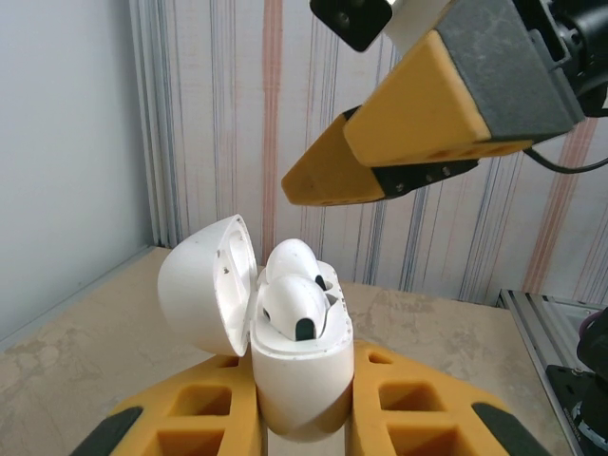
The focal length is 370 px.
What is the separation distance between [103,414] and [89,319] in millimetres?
199

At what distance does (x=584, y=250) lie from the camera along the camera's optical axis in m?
0.654

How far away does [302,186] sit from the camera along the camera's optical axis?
21.9cm

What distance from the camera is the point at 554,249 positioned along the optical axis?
667 mm

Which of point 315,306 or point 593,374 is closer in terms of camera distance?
point 315,306

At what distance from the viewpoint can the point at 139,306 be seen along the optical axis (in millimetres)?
609

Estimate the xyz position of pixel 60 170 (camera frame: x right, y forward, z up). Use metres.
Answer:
(-0.425, 0.652, 0.101)

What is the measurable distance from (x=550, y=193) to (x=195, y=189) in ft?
2.257

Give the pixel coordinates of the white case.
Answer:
(299,380)

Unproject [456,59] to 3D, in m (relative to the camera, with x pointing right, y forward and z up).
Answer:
(0.044, 0.105, 0.048)

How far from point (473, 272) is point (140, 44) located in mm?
780

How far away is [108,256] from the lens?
0.806m

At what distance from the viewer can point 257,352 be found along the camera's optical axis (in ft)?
0.233

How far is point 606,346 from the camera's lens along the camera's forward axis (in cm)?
36.9

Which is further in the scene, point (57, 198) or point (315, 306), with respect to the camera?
point (57, 198)

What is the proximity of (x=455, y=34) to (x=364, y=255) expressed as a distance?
2.220ft

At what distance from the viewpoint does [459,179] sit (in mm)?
668

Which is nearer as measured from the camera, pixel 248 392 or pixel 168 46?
pixel 248 392
